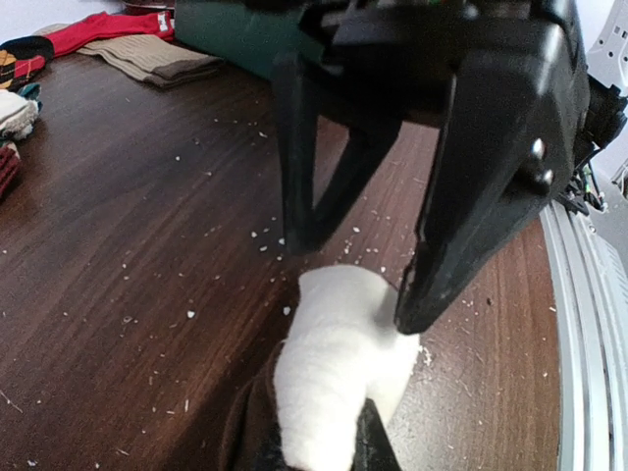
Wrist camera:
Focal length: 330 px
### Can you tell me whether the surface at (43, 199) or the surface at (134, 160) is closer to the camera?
The surface at (43, 199).

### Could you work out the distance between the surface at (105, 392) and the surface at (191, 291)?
57 mm.

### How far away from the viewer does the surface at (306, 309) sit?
112 mm.

